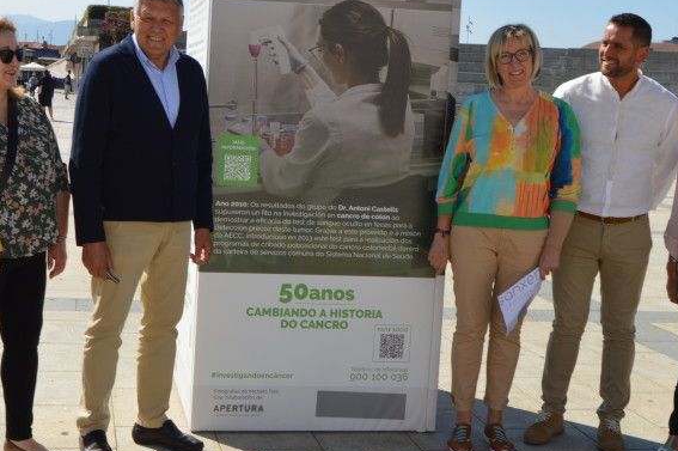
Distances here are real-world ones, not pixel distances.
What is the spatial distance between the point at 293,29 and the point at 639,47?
1454 mm

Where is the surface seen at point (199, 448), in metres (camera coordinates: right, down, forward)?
(-0.58, 0.91, 4.44)

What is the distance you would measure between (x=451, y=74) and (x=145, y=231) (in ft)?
4.99

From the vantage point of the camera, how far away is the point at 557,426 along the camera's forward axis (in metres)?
4.92

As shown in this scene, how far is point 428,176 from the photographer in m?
4.71

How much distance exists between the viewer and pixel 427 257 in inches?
187

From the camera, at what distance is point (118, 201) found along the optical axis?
4116mm

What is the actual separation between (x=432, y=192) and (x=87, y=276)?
4.31 metres

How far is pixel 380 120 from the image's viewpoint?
15.1 feet

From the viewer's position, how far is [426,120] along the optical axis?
4654 mm

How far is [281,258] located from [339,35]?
3.27 feet

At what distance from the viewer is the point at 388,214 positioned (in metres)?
4.69

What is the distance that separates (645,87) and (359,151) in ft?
4.08

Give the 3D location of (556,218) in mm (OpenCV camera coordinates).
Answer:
(902, -36, 4517)

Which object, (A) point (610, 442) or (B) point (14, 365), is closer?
(B) point (14, 365)

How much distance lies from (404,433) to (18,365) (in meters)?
1.80

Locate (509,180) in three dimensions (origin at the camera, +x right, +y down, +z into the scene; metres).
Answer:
(0.70, -0.19, 4.41)

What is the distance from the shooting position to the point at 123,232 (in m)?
4.16

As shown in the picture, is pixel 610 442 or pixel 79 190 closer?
pixel 79 190

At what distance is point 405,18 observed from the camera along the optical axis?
4564mm
